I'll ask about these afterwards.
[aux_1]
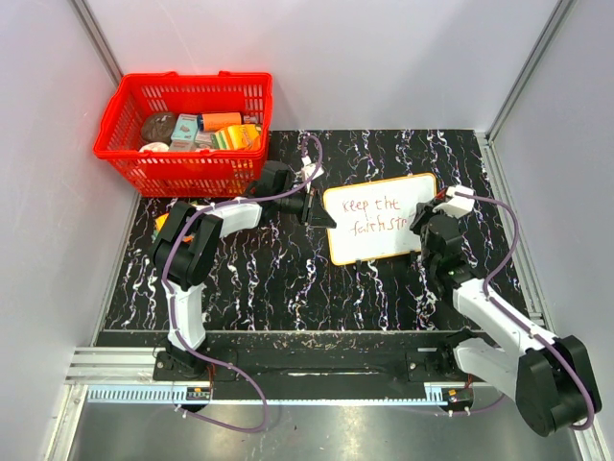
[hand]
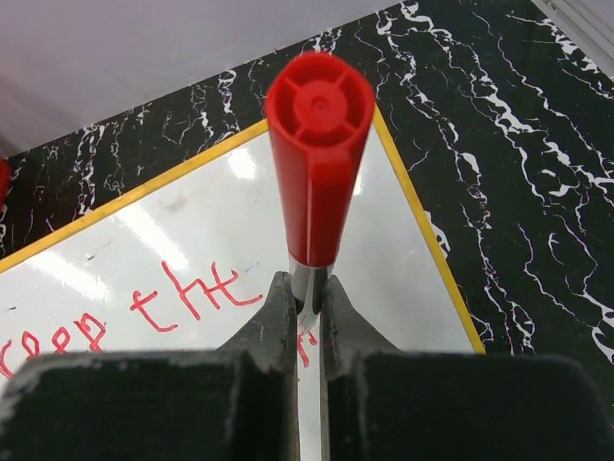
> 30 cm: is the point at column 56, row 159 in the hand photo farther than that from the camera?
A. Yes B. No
A
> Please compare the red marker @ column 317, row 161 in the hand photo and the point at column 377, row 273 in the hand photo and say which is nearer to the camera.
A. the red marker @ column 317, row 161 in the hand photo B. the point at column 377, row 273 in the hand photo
A
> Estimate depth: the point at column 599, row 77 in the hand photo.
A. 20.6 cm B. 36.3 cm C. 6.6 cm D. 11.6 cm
B
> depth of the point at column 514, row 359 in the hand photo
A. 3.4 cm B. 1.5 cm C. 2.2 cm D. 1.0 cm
A
